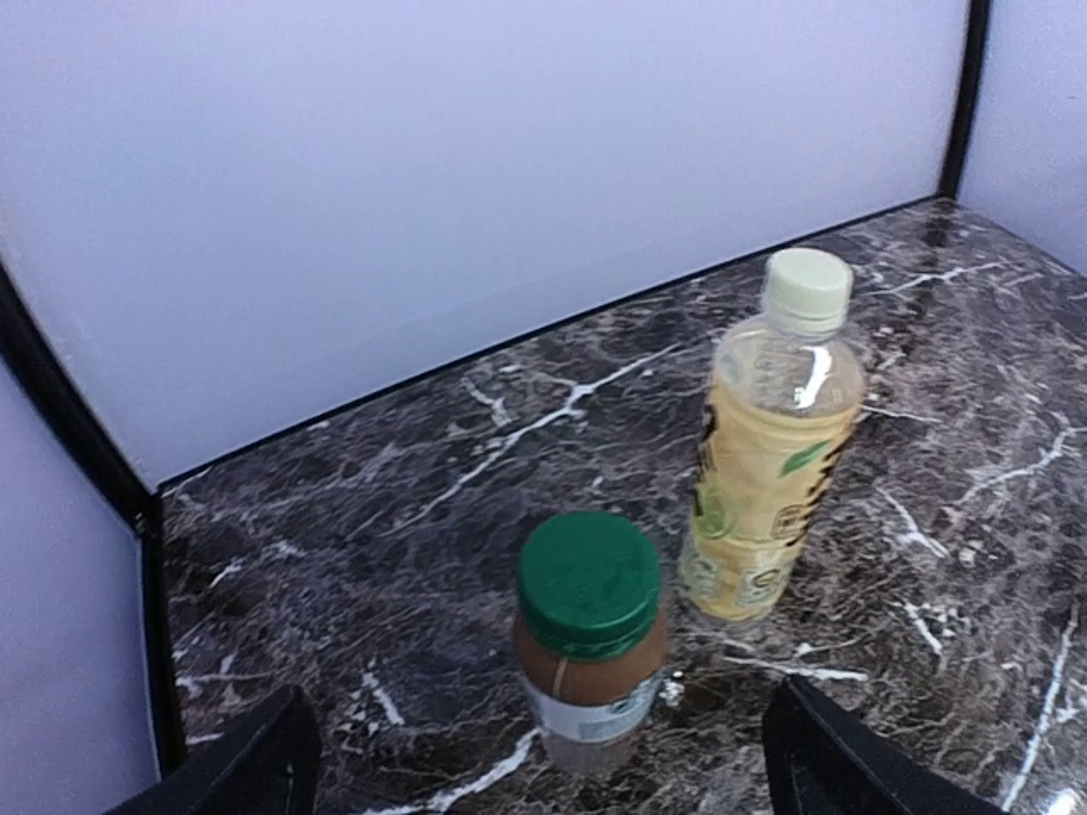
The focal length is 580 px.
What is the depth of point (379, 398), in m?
0.480
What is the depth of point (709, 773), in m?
0.244
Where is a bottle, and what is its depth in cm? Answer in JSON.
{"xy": [787, 381], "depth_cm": 19.1}
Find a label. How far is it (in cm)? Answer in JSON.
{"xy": [586, 725], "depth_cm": 18.0}
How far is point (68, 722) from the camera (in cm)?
22.2
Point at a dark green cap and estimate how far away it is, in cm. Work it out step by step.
Location: (590, 569)
Opposite edges: (589, 513), (589, 661)
Span in pixels = 661 - 513 = 148 px
Actual span ≈ 4.2 cm
Depth = focal length · actual span / span in pixels = 580 · 4.2 / 148 = 16.5 cm
